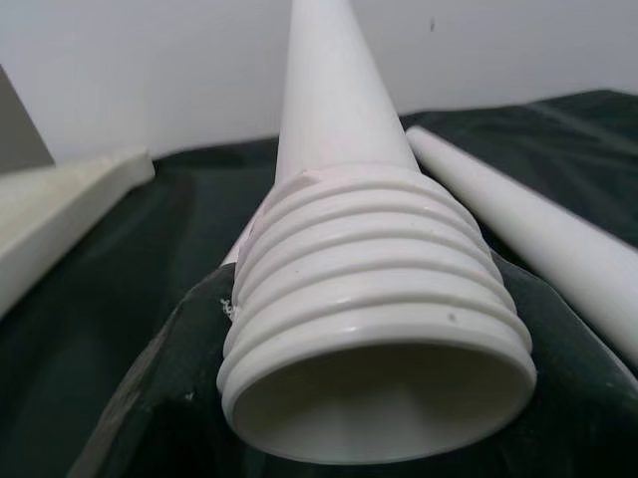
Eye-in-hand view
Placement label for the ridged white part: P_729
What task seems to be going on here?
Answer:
Handling white plastic parts, possibly for assembly
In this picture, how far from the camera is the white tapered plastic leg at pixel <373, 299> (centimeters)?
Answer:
Around 5.3 cm.
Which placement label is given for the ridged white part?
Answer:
The ridged white part should go to P_729.
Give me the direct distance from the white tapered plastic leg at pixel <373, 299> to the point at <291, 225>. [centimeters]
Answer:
Somewhere around 1.8 cm.
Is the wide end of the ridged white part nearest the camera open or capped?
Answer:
Open and hollow
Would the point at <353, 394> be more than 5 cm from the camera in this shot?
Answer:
yes
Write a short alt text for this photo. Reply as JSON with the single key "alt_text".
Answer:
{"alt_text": "Close-up of a white tapered plastic part with a ridged, hollow end, above a dark surface with other white pieces nearby"}
